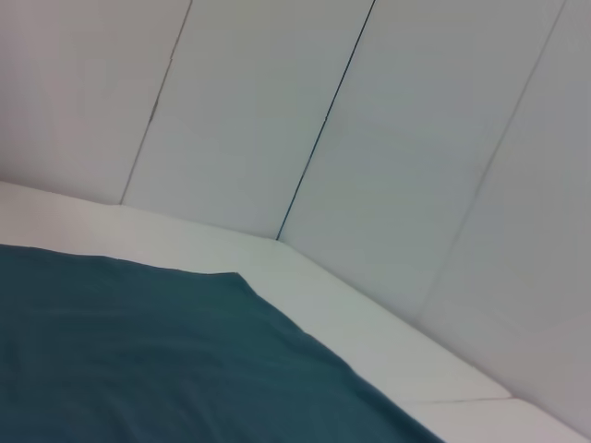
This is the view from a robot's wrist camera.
Q1. Tell me the distance from the viewpoint to the table at pixel (369, 323). Answer in m.
A1. 0.893 m

Q2. please estimate depth for the panelled wall at pixel (369, 119)
Answer in m.
A2. 1.145 m

Q3. What's the distance from my viewpoint to the shirt at pixel (139, 360)? Answer in m.
A3. 0.474 m

